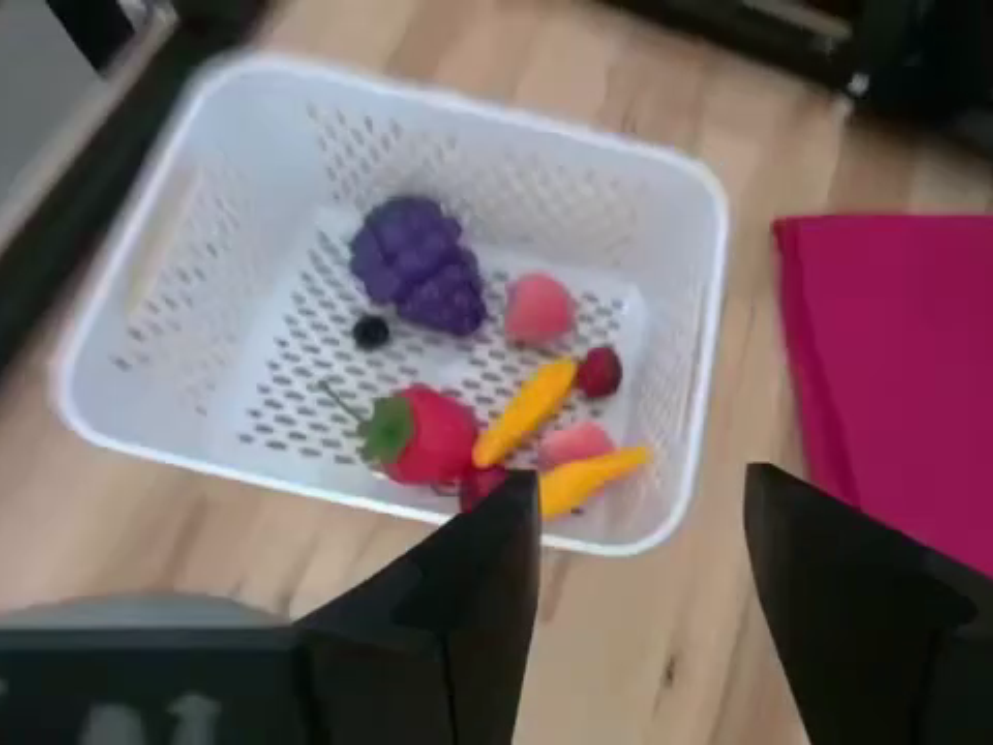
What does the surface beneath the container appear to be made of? Light-coloured wood.
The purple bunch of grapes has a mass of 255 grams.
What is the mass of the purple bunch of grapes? 255 grams.
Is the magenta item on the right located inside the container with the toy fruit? No, it is outside.
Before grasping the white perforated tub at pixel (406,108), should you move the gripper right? no
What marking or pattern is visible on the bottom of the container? The bottom has rows of small elongated holes.
